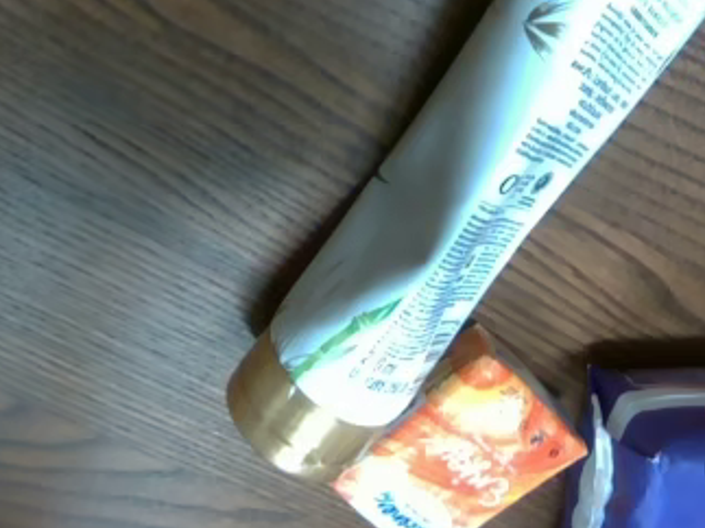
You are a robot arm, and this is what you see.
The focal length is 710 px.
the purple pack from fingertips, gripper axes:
9.8 centimetres to the right; 11.9 centimetres down; 7.8 centimetres forward
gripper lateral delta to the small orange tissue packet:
5.3 centimetres to the right
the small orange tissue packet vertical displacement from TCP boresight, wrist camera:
11.0 centimetres down
